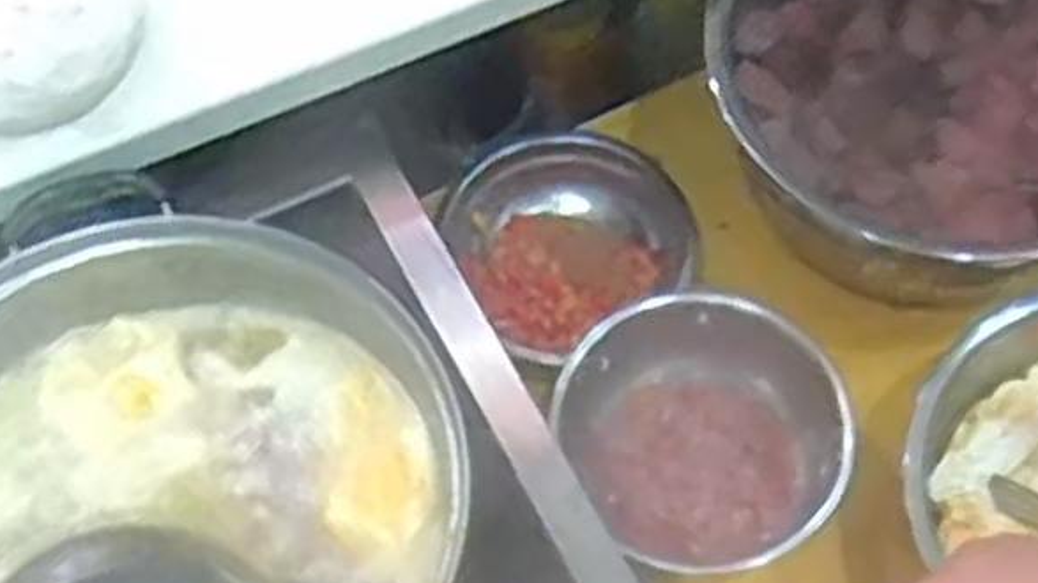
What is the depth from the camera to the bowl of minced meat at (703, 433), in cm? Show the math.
Edges: (552, 433), (858, 435)
Real span across the line of sight ≈ 18.2 cm
Apparent span = √((858 − 552)² + (435 − 433)²) = 306 px
Focal length ≈ 1320 px
Depth = focal length × real span ÷ apparent span = 1320 × 18.2 ÷ 306 = 78.5 cm
